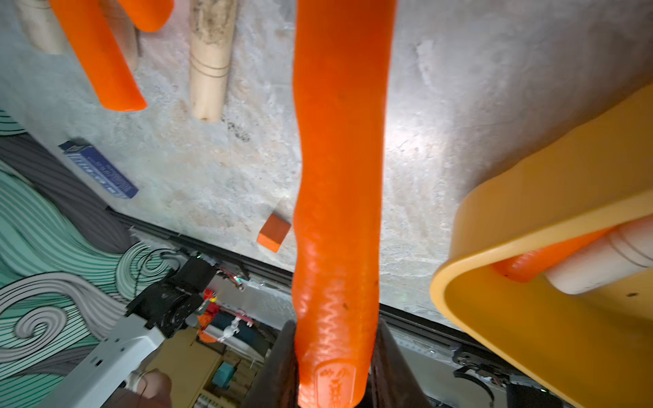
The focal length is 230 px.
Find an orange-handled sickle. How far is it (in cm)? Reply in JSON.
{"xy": [80, 17], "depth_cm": 13.0}
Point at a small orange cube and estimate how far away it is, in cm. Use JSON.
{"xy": [275, 230], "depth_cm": 28.3}
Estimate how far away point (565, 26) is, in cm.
9.6
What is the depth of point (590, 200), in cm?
7.5
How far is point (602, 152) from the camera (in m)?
0.09
